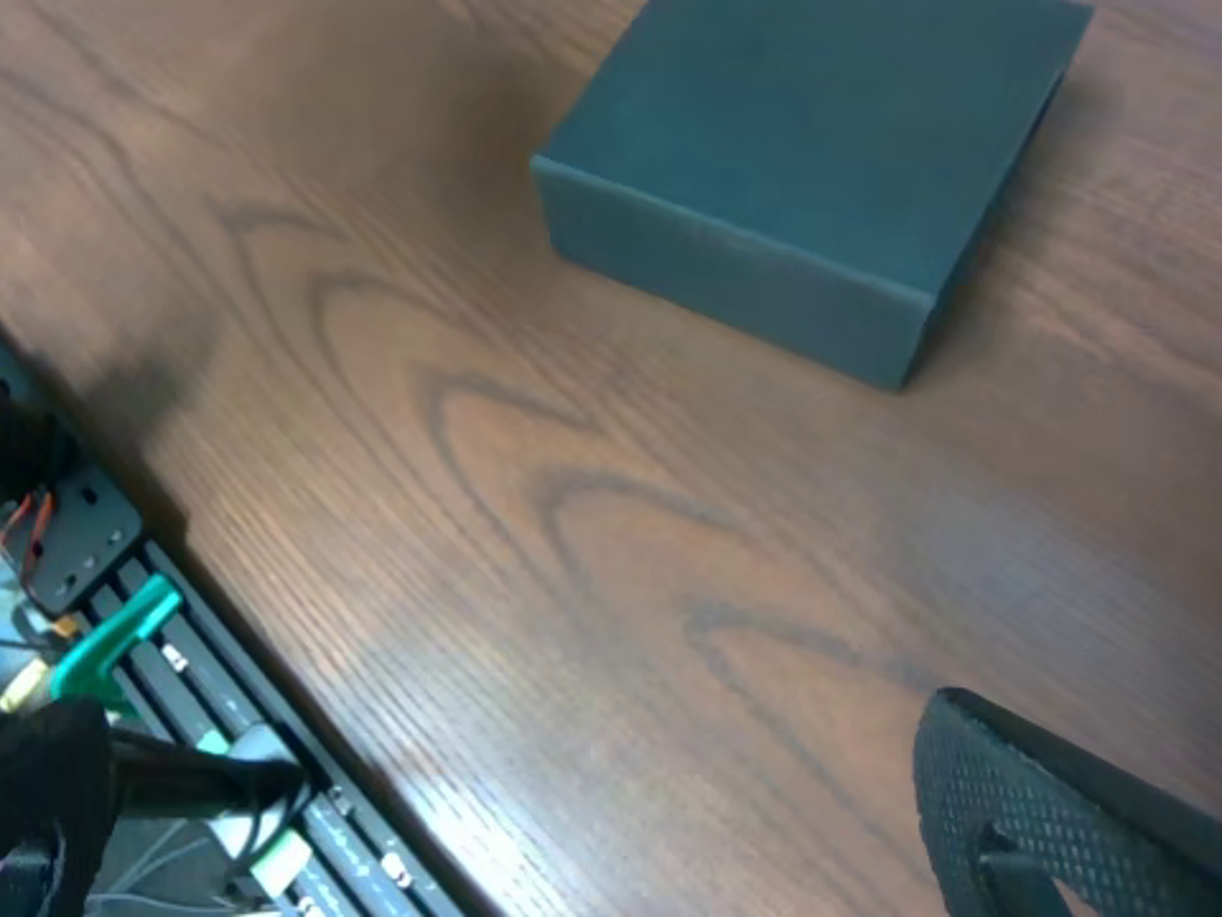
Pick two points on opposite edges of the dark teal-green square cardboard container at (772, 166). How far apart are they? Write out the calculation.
Actual size ≈ 19.6 cm
Edge pixels: (616, 46), (990, 200)
Size in the image = √((990 - 616)² + (200 - 46)²) = 404 px
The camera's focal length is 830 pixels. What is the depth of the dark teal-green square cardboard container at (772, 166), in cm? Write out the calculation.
Distance = focal length × actual size / size in the image = 830 × 19.6 / 404 = 40.3 cm
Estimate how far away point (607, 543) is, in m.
0.41
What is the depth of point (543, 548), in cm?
41.8
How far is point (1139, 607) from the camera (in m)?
0.35
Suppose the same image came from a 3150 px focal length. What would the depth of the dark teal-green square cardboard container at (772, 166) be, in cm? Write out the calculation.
Distance = focal length × actual size / size in the image = 3150 × 19.6 / 404 = 152.8 cm
